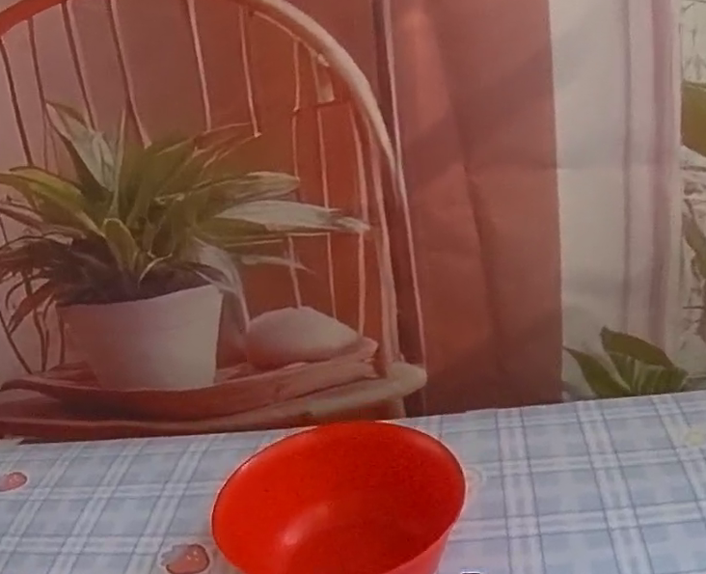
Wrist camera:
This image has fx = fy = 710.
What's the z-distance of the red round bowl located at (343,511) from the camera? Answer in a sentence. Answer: Along the camera's viewing axis, the red round bowl located at (343,511) is 37.0 cm out.
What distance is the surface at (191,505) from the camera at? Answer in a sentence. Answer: The surface at (191,505) sits 41.9 cm from the camera.
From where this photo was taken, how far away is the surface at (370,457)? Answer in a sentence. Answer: The surface at (370,457) is at a depth of 37.1 cm.
